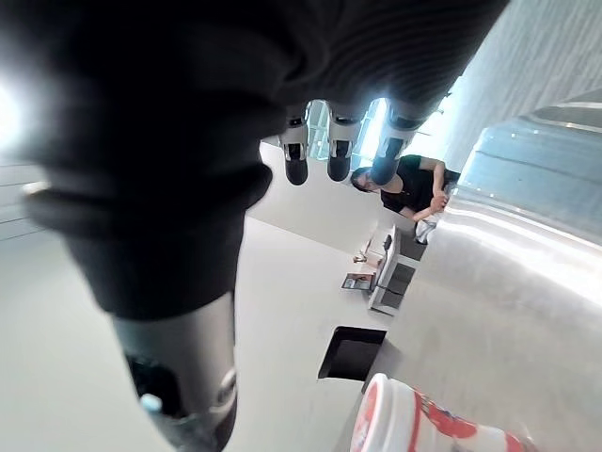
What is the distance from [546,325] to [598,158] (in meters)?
0.15

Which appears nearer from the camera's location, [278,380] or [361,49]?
[361,49]

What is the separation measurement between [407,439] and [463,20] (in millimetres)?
160

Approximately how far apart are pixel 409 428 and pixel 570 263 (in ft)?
0.65

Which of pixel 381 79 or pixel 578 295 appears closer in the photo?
pixel 381 79

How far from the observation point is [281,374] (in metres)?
1.30

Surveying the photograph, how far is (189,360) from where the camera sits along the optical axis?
67 millimetres

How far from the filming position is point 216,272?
63mm

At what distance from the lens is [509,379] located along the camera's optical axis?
0.23 metres

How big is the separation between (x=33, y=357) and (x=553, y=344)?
1547 mm

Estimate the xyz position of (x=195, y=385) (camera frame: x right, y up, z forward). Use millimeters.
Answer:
(-24, -36, 69)

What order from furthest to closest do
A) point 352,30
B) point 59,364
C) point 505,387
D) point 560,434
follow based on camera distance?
point 59,364, point 505,387, point 560,434, point 352,30

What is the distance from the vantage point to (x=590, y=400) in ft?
0.51

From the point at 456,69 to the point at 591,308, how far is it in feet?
0.69

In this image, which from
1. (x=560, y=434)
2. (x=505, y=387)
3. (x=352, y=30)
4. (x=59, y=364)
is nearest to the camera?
(x=352, y=30)

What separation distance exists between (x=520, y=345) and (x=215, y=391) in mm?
269

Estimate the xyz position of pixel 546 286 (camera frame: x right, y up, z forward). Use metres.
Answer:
(0.211, -0.041, 0.234)

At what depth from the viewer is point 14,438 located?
0.87m

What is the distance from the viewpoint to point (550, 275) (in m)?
0.24

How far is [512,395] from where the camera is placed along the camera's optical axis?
8.62 inches

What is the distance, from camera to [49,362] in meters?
1.09

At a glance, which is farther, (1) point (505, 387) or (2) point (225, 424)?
(1) point (505, 387)

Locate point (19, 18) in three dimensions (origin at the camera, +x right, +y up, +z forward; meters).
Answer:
(-0.037, 0.030, 0.037)
